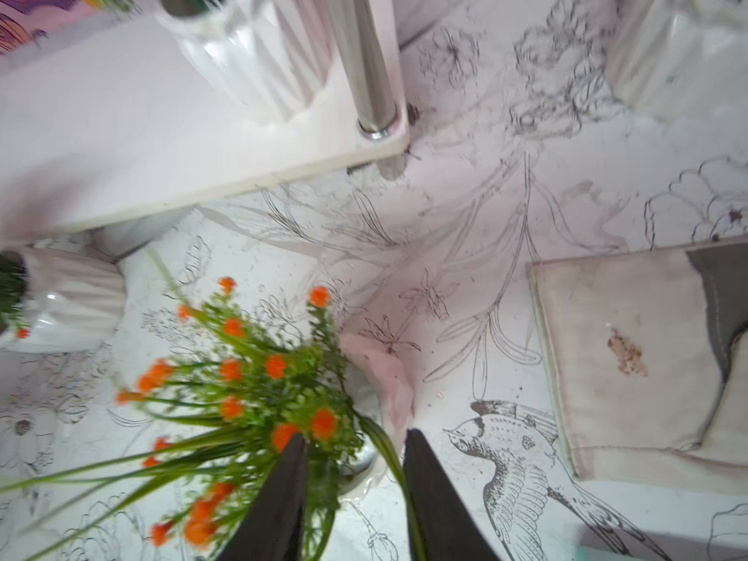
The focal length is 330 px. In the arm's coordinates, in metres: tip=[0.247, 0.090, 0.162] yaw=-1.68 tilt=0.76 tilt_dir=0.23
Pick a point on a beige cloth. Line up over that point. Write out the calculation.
Beige cloth: pixel (634, 369)
Going straight down, the gripper lands at: (418, 393)
Gap right in the image ~ 0.136 m
Gap up in the image ~ 0.019 m
Image right, in the arm's axes = (cos(yaw), sin(yaw)) = (cos(-1.68), sin(-1.68)) = (-0.109, -0.994)
Image up, in the arm's axes = (-sin(yaw), cos(yaw)) = (0.994, -0.109)
Move = gap right * image right + gap up * image up = 0.136 * (-0.109, -0.994) + 0.019 * (0.994, -0.109) = (0.004, -0.137) m
Goal = tip + move = (0.247, 0.090) + (0.004, -0.137) = (0.251, -0.047) m
Length of the move = sqrt(0.004**2 + (-0.137)**2) = 0.137 m
Lined up before moving (within 0.02 m)? 0.137 >= 0.02, so no
